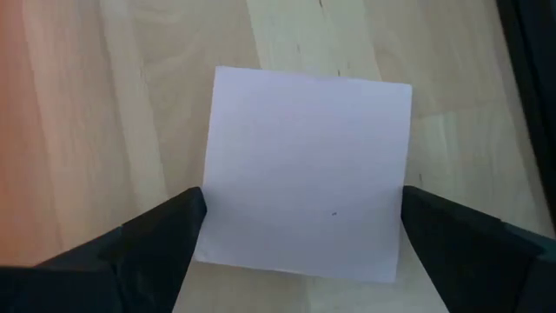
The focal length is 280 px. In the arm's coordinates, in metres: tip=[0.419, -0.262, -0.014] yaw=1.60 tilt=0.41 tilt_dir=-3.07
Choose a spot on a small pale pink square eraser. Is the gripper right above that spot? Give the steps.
Small pale pink square eraser: pixel (309, 174)
Spot straight below the gripper: (303, 205)
Offset right in the picture ~ 0.001 m
Offset up in the picture ~ 0.012 m
Picture right, in the arm's axes = (cos(yaw), sin(yaw)) = (cos(1.60), sin(1.60)) = (-0.029, 1.000)
Picture up, in the arm's axes = (-sin(yaw), cos(yaw)) = (-1.000, -0.029)
Move = offset right * picture right + offset up * picture up = 0.001 * (-0.029, 1.000) + 0.012 * (-1.000, -0.029) = (-0.012, 0.001) m
New position = tip + move = (0.419, -0.262) + (-0.012, 0.001) = (0.407, -0.261) m
Distance to move = sqrt((-0.012)**2 + 0.001**2) = 0.012 m
Lined up (within 0.02 m)? 0.012 < 0.02, so yes
